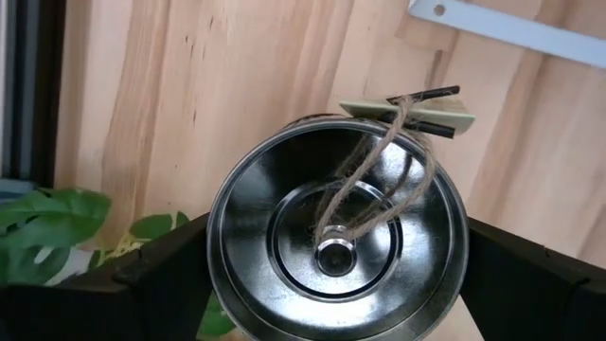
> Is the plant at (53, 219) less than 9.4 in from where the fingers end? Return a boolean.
True
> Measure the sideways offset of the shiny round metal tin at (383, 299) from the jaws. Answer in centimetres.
Probably 1.3 cm to the right.
